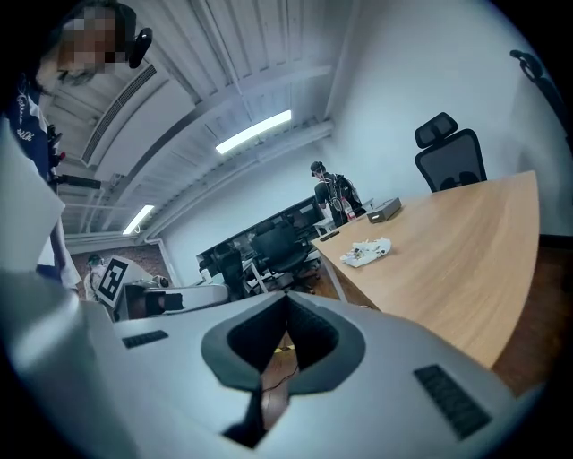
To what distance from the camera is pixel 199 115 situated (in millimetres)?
1268

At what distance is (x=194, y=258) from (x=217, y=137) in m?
3.08

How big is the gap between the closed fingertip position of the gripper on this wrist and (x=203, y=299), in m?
0.10

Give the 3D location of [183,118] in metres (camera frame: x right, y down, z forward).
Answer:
(-1.367, -1.436, 1.244)

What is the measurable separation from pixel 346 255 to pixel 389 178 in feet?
6.53

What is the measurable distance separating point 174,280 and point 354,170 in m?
5.53

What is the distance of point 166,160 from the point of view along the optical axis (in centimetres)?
179.5

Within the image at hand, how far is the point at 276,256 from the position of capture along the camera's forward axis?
2086 mm

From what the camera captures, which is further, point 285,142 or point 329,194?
point 285,142

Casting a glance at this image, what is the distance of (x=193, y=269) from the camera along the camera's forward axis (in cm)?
332.3

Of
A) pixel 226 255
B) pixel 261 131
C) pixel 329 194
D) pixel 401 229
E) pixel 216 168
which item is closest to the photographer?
pixel 401 229

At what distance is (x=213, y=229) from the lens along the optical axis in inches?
128.20

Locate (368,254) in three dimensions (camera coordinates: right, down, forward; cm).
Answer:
(25.9, 8.5, 38.5)

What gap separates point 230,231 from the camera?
324.6 centimetres

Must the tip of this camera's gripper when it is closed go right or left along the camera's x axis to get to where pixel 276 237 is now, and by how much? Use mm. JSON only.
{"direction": "left", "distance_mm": 159}

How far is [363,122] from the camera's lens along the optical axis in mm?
1590

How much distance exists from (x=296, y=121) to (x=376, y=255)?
342.6cm

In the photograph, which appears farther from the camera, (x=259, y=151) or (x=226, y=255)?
(x=259, y=151)

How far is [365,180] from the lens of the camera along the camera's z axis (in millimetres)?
2273

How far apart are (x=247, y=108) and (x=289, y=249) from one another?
95.14 inches

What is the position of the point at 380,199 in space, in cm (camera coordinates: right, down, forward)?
(167.1, -49.1, 211.1)

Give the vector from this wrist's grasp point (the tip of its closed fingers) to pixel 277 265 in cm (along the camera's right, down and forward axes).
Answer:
(-11.2, 51.0, 181.4)

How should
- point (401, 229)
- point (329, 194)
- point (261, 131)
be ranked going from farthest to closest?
point (261, 131) > point (329, 194) > point (401, 229)

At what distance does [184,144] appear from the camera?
1794 millimetres

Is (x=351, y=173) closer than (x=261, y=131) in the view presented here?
No

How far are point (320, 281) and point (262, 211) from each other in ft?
6.75

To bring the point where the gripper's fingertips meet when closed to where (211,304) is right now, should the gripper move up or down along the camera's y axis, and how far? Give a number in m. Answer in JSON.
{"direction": "down", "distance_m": 0.035}
